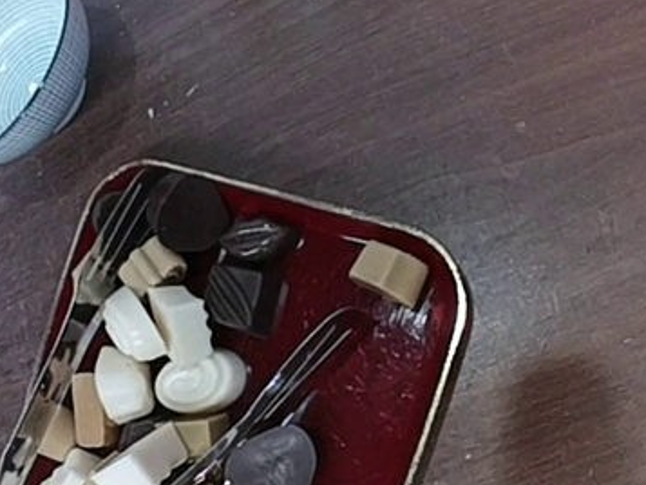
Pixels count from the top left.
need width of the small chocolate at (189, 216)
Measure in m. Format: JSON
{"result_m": 0.031}
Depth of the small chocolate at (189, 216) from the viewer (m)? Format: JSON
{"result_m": 0.241}
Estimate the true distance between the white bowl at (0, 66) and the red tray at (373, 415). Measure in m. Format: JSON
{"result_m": 0.263}
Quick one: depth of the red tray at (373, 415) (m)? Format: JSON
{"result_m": 0.221}
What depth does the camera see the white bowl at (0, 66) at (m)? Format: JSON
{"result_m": 0.301}
